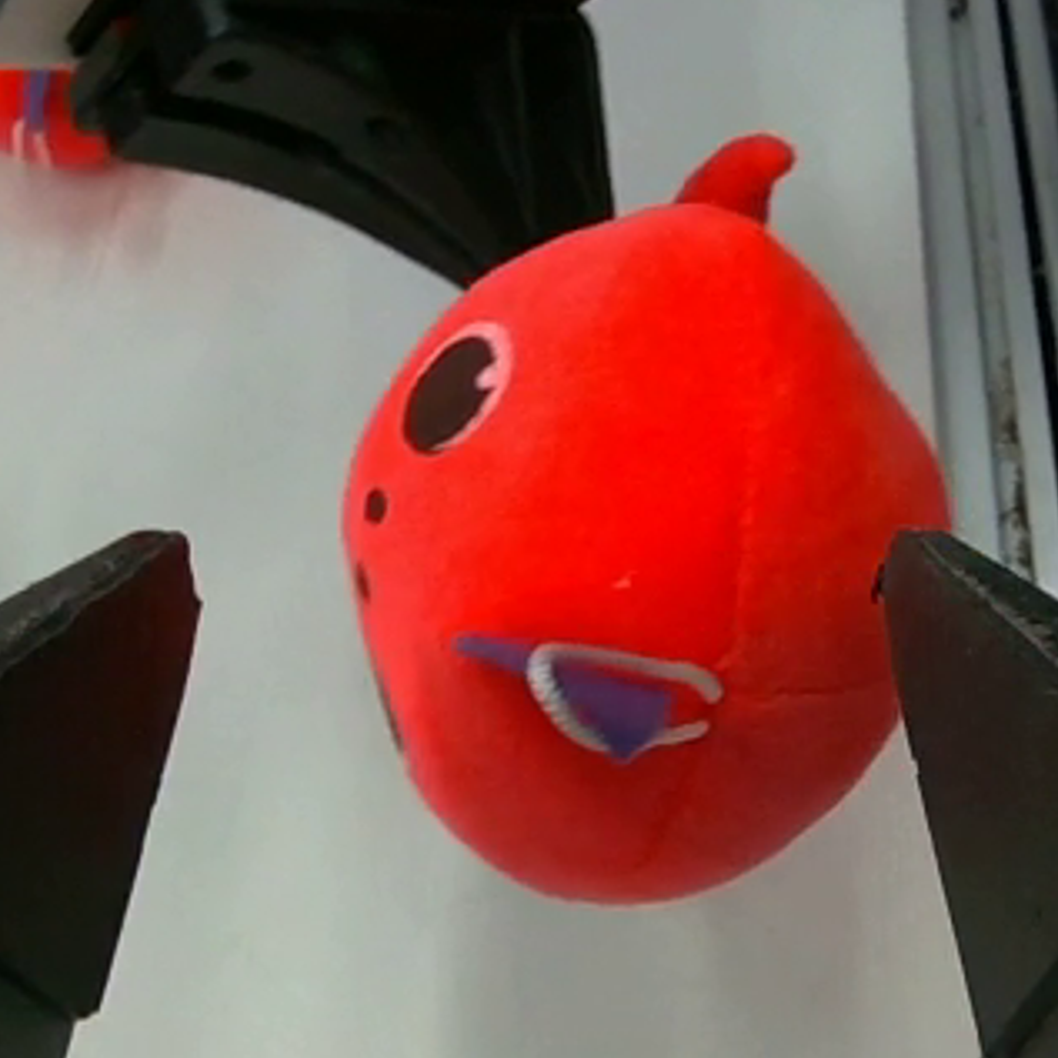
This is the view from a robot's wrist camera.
Query: If the round orange toy at (11, 108) were spun around to face directly away from the red toy at (639, 475), which side of the picture would it be facing, left or right?
Result: left
Query: First claim: the tail fin is nearer the camera than the round orange toy at (11, 108). Second claim: the round orange toy at (11, 108) is nearer the camera than the tail fin. Which is false, the second claim or the first claim?
Result: the second claim
Query: Someone directly behind the camera, looking where it looks, wants to face the tail fin. Should they turn left or right?
Result: right
Query: Subtracting the camera distance of the round orange toy at (11, 108) from that of the red toy at (639, 475), is the result positive or negative?
Result: negative
Query: Sweeping sideways from the photo's centre, which direction gets you to the edge without ever passing the round orange toy at (11, 108), left or right?
Result: right
Query: Cutting away the image from the bottom up, is the round orange toy at (11, 108) gone before the red toy at (639, 475)?
Result: no
